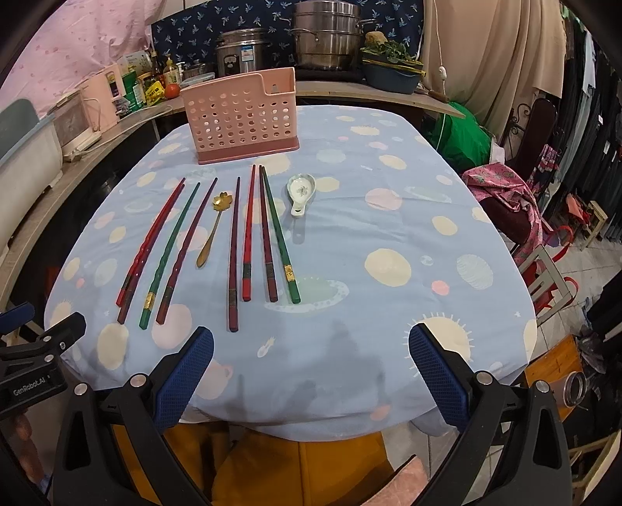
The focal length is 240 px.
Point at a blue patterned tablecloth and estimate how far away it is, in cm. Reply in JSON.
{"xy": [389, 217], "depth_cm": 27.4}
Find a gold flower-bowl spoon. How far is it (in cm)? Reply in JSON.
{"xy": [214, 225], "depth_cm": 27.5}
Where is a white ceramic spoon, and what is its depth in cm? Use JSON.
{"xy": [300, 191], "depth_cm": 30.6}
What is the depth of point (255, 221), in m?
0.28
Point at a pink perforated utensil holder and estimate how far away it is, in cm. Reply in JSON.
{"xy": [241, 117], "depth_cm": 32.3}
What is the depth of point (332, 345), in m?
0.18
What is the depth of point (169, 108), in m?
0.59
